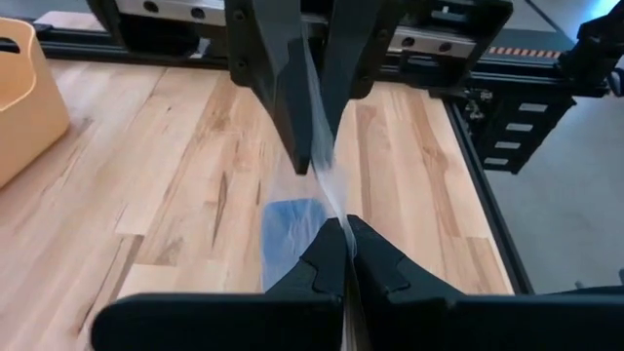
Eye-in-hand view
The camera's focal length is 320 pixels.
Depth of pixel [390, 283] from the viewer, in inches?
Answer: Close to 2.5 in.
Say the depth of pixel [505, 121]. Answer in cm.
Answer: About 57.0 cm from the camera.
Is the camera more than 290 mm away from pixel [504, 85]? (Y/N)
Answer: Y
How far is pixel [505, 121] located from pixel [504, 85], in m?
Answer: 0.073 m
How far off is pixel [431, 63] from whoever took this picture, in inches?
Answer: Roughly 7.2 in from the viewpoint.
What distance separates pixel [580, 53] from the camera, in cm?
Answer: It's 51.7 cm away.
